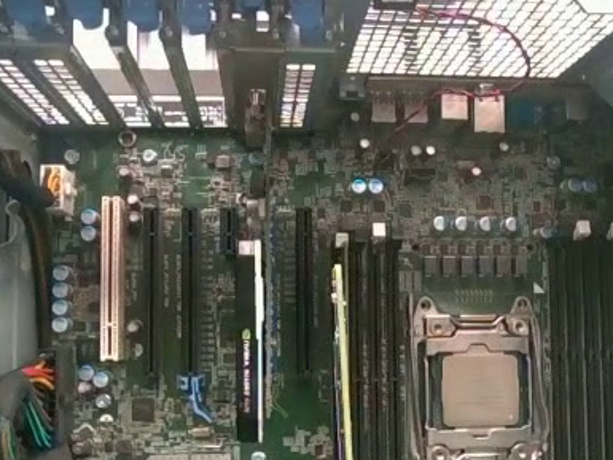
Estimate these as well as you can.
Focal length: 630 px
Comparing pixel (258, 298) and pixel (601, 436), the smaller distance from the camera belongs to pixel (258, 298).
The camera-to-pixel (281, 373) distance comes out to 34 cm.
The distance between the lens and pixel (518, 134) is 37 cm.
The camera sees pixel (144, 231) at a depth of 34 cm.
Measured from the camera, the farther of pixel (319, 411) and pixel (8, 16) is pixel (319, 411).
